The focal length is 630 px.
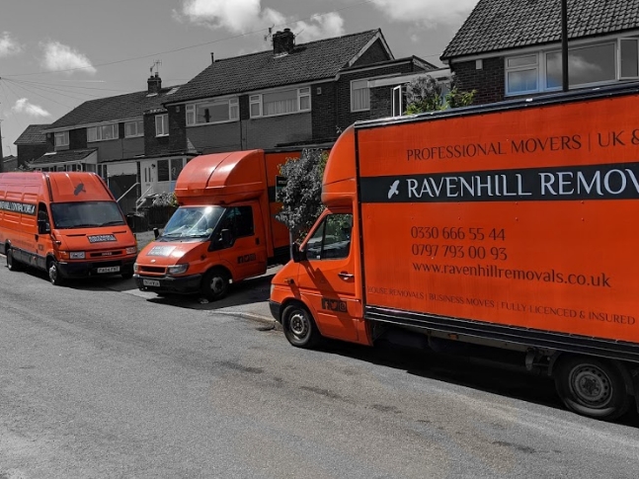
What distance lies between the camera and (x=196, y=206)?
14031mm

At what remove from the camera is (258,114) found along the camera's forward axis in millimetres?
29423

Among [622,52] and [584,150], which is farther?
[622,52]

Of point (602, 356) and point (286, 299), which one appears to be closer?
point (602, 356)

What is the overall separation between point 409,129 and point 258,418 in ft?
11.9

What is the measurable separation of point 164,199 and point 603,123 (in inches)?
1049

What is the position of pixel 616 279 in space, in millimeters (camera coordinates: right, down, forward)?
(2698, 367, 5656)

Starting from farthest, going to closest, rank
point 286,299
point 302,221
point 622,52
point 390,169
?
point 622,52, point 302,221, point 286,299, point 390,169

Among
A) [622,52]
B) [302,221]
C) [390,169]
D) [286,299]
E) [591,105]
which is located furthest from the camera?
[622,52]

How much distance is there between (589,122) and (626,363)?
7.53 ft

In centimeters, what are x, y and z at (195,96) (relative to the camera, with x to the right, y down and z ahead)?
(-628, -723, 3174)

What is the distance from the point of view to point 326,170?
8576mm

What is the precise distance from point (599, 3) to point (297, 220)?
11697 mm

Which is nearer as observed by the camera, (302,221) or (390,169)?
(390,169)

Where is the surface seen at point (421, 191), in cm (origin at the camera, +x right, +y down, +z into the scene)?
(118, -56, 723)

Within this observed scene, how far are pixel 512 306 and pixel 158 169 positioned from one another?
30.7 m

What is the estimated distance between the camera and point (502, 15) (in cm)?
1949

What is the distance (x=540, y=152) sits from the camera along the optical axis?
6.11 meters

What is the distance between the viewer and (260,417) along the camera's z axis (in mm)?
6202

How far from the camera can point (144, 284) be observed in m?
13.3

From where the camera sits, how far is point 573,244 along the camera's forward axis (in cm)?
594

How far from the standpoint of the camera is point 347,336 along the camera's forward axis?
333 inches

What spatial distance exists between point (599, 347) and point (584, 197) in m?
1.40
